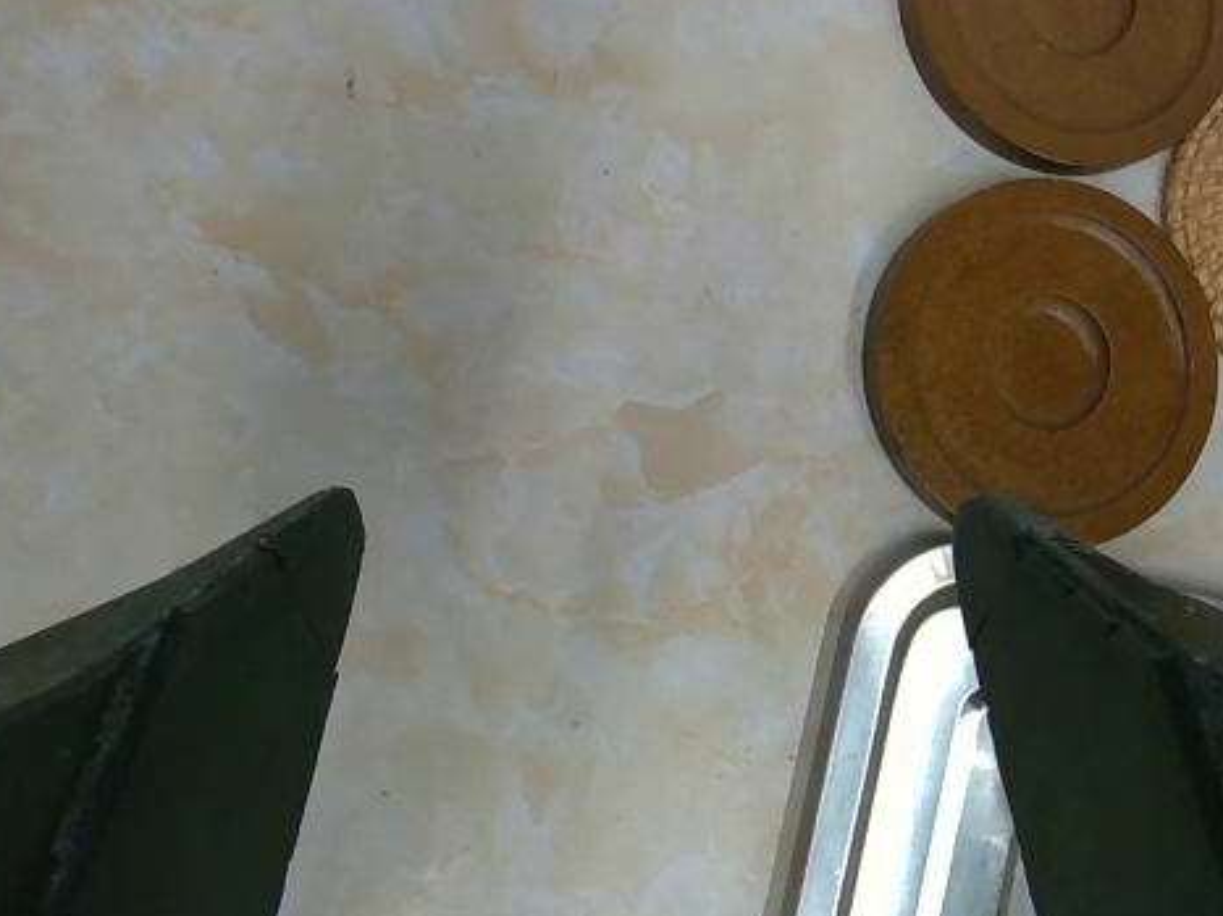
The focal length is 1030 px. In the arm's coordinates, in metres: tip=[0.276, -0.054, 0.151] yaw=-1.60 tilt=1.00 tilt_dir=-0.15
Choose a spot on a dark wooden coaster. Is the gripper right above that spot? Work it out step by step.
Dark wooden coaster: at (1037, 329)
Spot straight below the gripper: (574, 517)
Gap right in the image ≈ 0.135 m
Gap up in the image ≈ 0.055 m
Image right, in the arm's axes = (cos(yaw), sin(yaw)) = (cos(-1.60), sin(-1.60)) = (-0.029, -1.000)
Image up, in the arm's axes = (-sin(yaw), cos(yaw)) = (1.000, -0.029)
Move = gap right × image right + gap up × image up = 0.135 × (-0.029, -1.000) + 0.055 × (1.000, -0.029) = (0.051, -0.137) m
New position = tip + move = (0.276, -0.054) + (0.051, -0.137) = (0.327, -0.191) m
Length of the move = √(0.051² + (-0.137)²) = 0.146 m
Lined up (within 0.02 m)? 0.146 ≥ 0.02, so no
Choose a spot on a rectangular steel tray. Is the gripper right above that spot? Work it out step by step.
Rectangular steel tray: at (896, 912)
Spot straight below the gripper: (574, 517)
Gap right in the image ≈ 0.092 m
Gap up in the image ≈ -0.112 m
Image right, in the arm's axes = (cos(yaw), sin(yaw)) = (cos(-1.60), sin(-1.60)) = (-0.029, -1.000)
Image up, in the arm's axes = (-sin(yaw), cos(yaw)) = (1.000, -0.029)
Move = gap right × image right + gap up × image up = 0.092 × (-0.029, -1.000) + (-0.112) × (1.000, -0.029) = (-0.115, -0.089) m
New position = tip + move = (0.276, -0.054) + (-0.115, -0.089) = (0.161, -0.143) m
Length of the move = √((-0.115)² + (-0.089)²) = 0.145 m
Lined up (within 0.02 m)? 0.145 ≥ 0.02, so no
